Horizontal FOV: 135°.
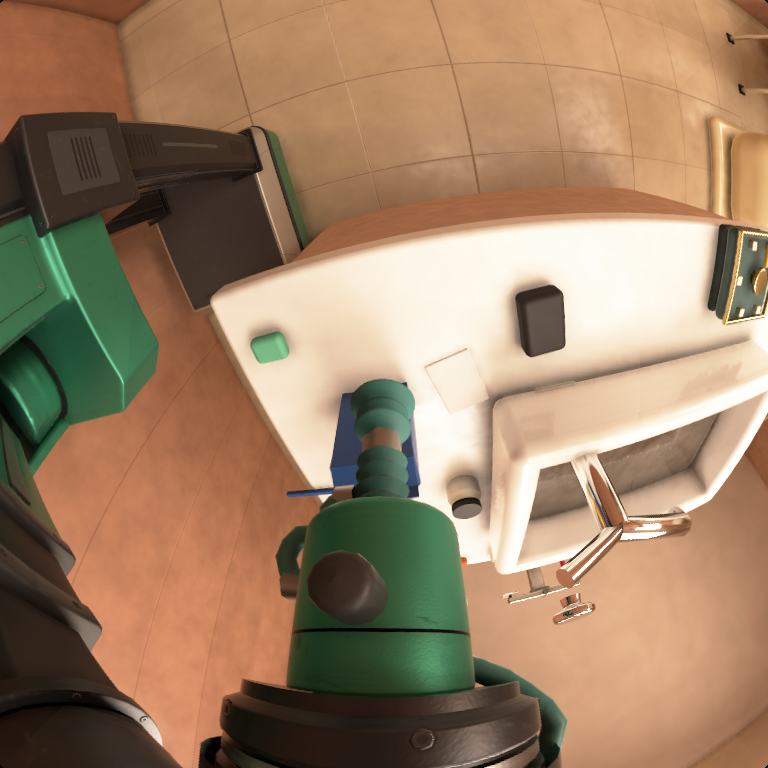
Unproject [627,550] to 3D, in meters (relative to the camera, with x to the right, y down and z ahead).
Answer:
(2.112, 1.444, 2.011)

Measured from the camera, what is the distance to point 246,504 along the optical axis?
1.31 m

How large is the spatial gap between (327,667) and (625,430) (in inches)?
16.39

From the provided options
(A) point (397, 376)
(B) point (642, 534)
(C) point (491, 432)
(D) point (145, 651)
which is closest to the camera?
(B) point (642, 534)

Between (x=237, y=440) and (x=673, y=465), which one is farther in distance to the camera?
(x=237, y=440)

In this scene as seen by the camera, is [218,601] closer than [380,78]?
No

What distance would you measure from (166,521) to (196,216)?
0.98 metres

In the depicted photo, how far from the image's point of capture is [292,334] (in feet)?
1.24

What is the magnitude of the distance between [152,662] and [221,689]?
0.37 m

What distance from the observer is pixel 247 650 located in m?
0.95

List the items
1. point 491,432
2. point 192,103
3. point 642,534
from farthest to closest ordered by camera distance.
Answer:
point 192,103 > point 491,432 > point 642,534

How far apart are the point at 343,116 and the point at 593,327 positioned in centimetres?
104.0

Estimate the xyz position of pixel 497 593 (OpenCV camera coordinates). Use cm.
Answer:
(91.6, 169.0, 214.4)

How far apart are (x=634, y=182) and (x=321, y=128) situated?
1.25m

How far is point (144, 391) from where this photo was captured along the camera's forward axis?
86.3 cm

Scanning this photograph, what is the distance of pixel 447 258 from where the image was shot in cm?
32.4

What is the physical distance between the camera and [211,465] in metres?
1.14

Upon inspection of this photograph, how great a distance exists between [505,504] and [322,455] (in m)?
0.29

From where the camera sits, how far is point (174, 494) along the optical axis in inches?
35.53

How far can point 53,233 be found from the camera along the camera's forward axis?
18.5cm

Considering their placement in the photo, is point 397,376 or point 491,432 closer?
point 397,376

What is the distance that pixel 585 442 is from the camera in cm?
33.0

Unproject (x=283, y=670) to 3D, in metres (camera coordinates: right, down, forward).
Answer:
(-0.492, 1.402, 1.105)
